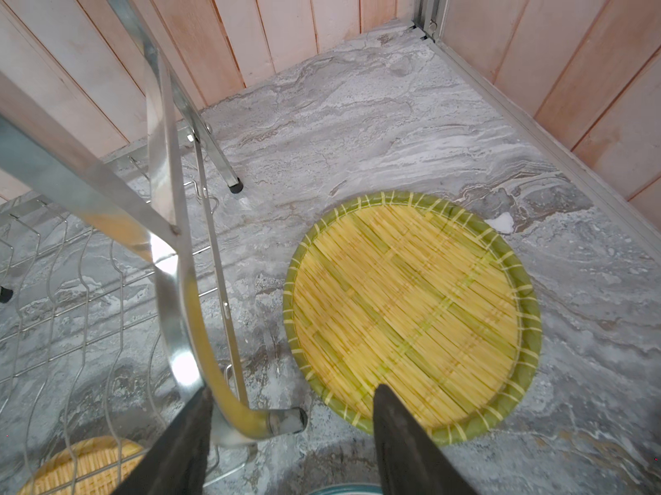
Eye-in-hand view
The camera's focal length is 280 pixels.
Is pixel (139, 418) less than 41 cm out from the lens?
yes
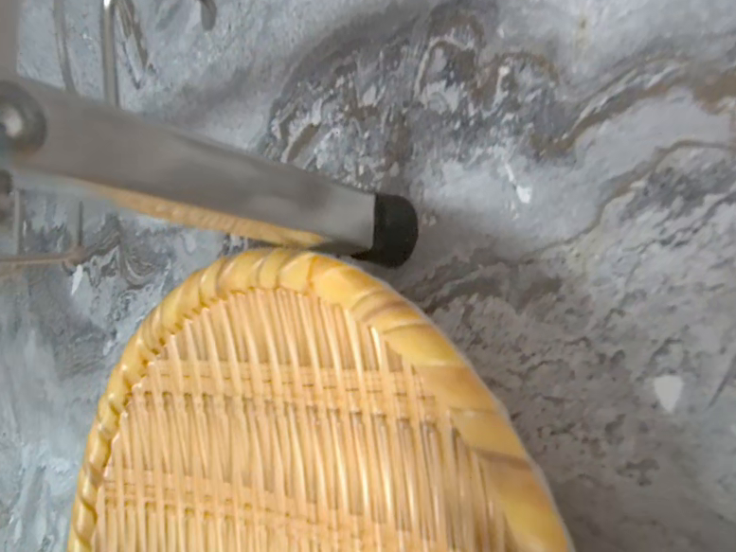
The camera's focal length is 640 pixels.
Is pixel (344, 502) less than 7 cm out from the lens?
no
